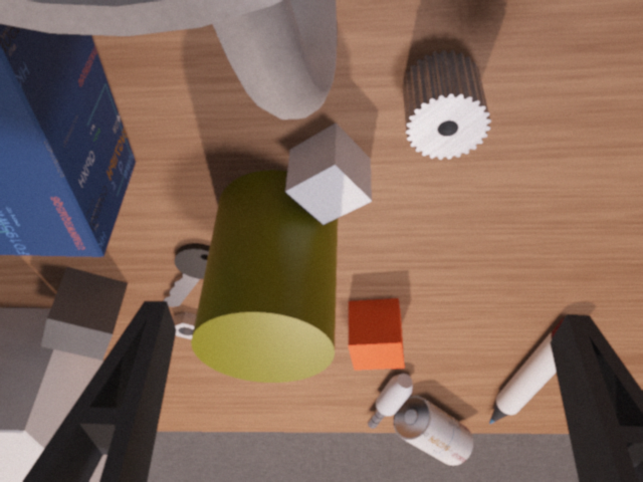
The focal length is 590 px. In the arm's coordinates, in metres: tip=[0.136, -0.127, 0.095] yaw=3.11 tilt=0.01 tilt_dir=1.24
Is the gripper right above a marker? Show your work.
Marker: pixel (526, 381)
Where the gripper would land: (361, 81)
Offset right in the image ~ 0.094 m
Offset up in the image ~ -0.171 m
Image right, in the arm's axes = (cos(yaw), sin(yaw)) = (cos(3.11), sin(3.11)) = (-1.000, 0.032)
Image up, in the arm's axes = (-sin(yaw), cos(yaw)) = (-0.032, -1.000)
Move = offset right * image right + offset up * image up = 0.094 * (-1.000, 0.032) + (-0.171) * (-0.032, -1.000) = (-0.089, 0.174) m
Goal = tip + move = (0.136, -0.127) + (-0.089, 0.174) = (0.047, 0.047) m
Distance to move = sqrt((-0.089)**2 + 0.174**2) = 0.195 m
Lined up (within 0.02 m)? 0.195 >= 0.02, so no
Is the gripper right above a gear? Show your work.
Gear: pixel (443, 99)
Where the gripper would land: (361, 81)
Offset right in the image ~ 0.021 m
Offset up in the image ~ 0.010 m, ignoring height (the point only appears below the landing spot because of the viewpoint)
Image right, in the arm's axes = (cos(yaw), sin(yaw)) = (cos(3.11), sin(3.11)) = (-1.000, 0.032)
Image up, in the arm's axes = (-sin(yaw), cos(yaw)) = (-0.032, -1.000)
Move = offset right * image right + offset up * image up = 0.021 * (-1.000, 0.032) + 0.010 * (-0.032, -1.000) = (-0.021, -0.009) m
Goal = tip + move = (0.136, -0.127) + (-0.021, -0.009) = (0.115, -0.136) m
Distance to move = sqrt((-0.021)**2 + (-0.009)**2) = 0.023 m
Lined up (within 0.02 m)? 0.023 >= 0.02, so no
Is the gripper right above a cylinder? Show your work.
Cylinder: pixel (267, 285)
Where the gripper would land: (361, 81)
Offset right in the image ~ -0.027 m
Offset up in the image ~ -0.038 m
Image right, in the arm's axes = (cos(yaw), sin(yaw)) = (cos(3.11), sin(3.11)) = (-1.000, 0.032)
Image up, in the arm's axes = (-sin(yaw), cos(yaw)) = (-0.032, -1.000)
Move = offset right * image right + offset up * image up = -0.027 * (-1.000, 0.032) + (-0.038) * (-0.032, -1.000) = (0.028, 0.037) m
Goal = tip + move = (0.136, -0.127) + (0.028, 0.037) = (0.164, -0.090) m
Distance to move = sqrt(0.028**2 + 0.037**2) = 0.046 m
Lined up (within 0.02 m)? 0.046 >= 0.02, so no
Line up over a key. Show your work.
Key: pixel (190, 269)
Where the gripper would land: (361, 81)
Offset right in the image ~ -0.068 m
Offset up in the image ~ -0.095 m
Image right, in the arm's axes = (cos(yaw), sin(yaw)) = (cos(3.11), sin(3.11)) = (-1.000, 0.032)
Image up, in the arm's axes = (-sin(yaw), cos(yaw)) = (-0.032, -1.000)
Move = offset right * image right + offset up * image up = -0.068 * (-1.000, 0.032) + (-0.095) * (-0.032, -1.000) = (0.071, 0.093) m
Goal = tip + move = (0.136, -0.127) + (0.071, 0.093) = (0.207, -0.034) m
Distance to move = sqrt(0.071**2 + 0.093**2) = 0.117 m
Lined up before moving (within 0.02 m)? 0.117 >= 0.02, so no
